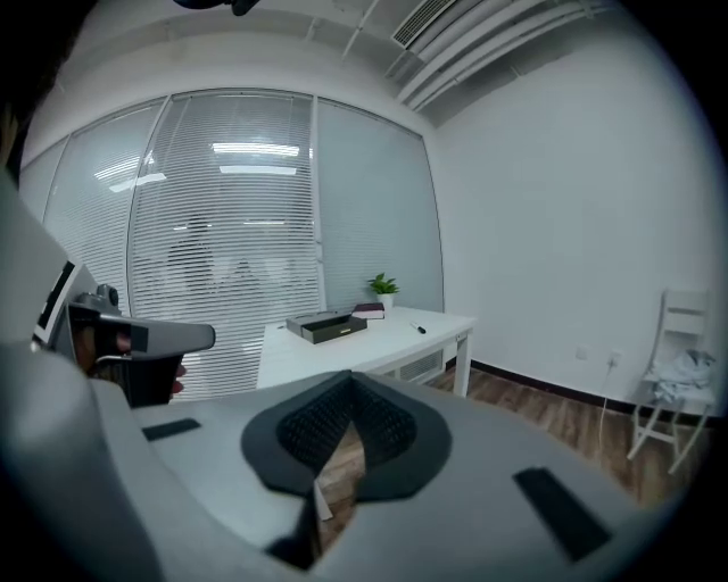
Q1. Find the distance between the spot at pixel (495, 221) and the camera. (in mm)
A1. 1084mm

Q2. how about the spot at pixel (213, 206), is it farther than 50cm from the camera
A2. yes

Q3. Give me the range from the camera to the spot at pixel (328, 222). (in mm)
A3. 967mm

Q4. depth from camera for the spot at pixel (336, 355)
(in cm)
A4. 43.9cm

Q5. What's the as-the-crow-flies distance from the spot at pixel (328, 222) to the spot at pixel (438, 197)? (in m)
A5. 1.100m

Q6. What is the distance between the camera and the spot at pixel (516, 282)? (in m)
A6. 1.008m

